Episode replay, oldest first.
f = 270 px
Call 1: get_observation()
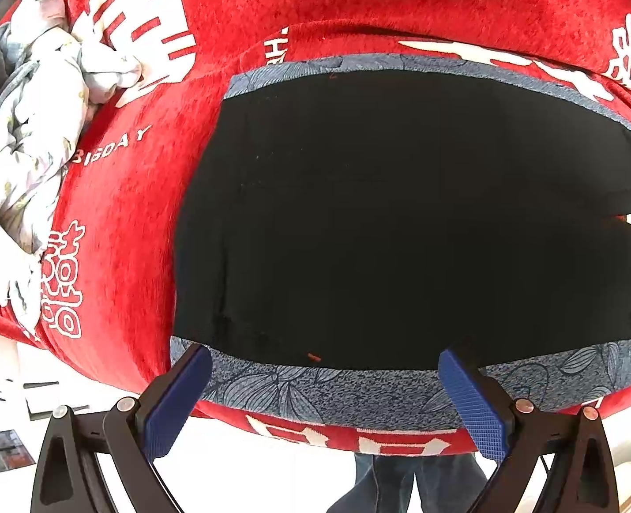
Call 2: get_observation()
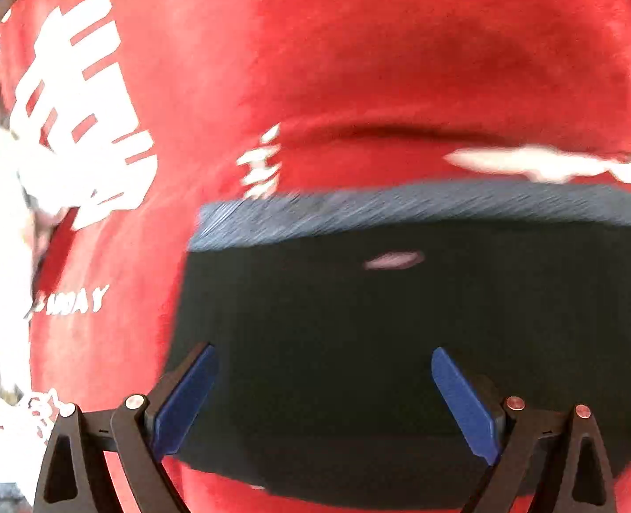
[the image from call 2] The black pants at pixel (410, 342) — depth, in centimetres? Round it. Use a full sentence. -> The range from the camera to the black pants at pixel (410, 342) is 12 cm.
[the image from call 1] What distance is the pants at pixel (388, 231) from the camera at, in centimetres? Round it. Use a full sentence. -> Measured from the camera, the pants at pixel (388, 231) are 18 cm away.
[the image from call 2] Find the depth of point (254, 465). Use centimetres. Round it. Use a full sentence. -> Looking through the camera, point (254, 465) is about 11 cm away.
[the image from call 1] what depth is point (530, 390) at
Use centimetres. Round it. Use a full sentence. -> The distance from the camera to point (530, 390) comes out to 13 cm.
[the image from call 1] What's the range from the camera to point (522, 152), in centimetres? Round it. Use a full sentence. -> The image puts point (522, 152) at a depth of 17 cm.
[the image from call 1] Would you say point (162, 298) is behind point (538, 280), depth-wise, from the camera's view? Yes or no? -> Yes
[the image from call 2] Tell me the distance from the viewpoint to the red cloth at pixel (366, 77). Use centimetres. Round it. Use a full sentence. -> The distance between the lens and the red cloth at pixel (366, 77) is 19 cm.
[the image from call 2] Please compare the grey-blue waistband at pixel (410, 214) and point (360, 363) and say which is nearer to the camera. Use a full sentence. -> Of the grey-blue waistband at pixel (410, 214) and point (360, 363), the camera is closer to point (360, 363).
